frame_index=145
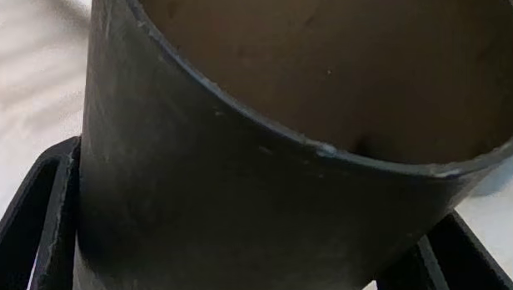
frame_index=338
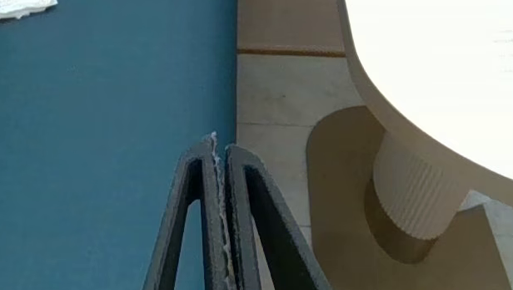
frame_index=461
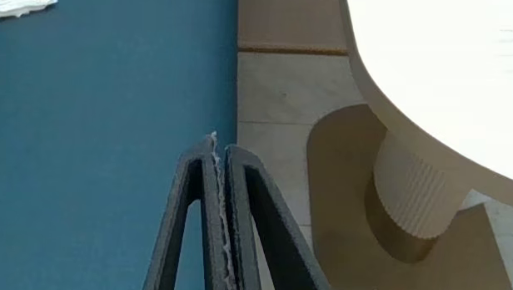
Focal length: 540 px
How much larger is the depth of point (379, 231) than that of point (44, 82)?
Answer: 0.386 meters
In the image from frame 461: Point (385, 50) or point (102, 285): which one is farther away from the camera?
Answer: point (102, 285)
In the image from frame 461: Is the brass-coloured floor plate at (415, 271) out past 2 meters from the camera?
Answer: no
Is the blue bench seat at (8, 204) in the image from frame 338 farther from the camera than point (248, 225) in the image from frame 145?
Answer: yes
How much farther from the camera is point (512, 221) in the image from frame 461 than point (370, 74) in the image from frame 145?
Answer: 1.153 meters
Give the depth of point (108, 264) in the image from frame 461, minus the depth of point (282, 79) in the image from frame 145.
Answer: 0.443 meters
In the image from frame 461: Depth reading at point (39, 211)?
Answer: 0.656 meters
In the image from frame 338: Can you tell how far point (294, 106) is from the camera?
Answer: 1.521 meters
